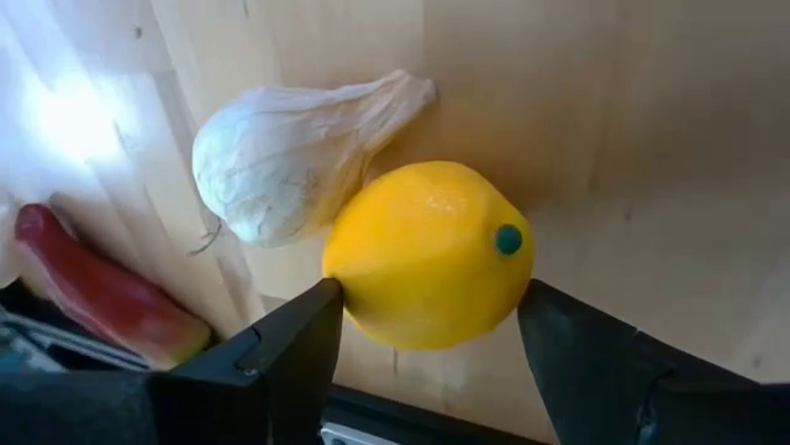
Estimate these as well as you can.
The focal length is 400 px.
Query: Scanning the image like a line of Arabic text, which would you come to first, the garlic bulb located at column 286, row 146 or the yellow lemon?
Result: the yellow lemon
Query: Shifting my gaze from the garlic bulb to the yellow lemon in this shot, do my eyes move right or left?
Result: right
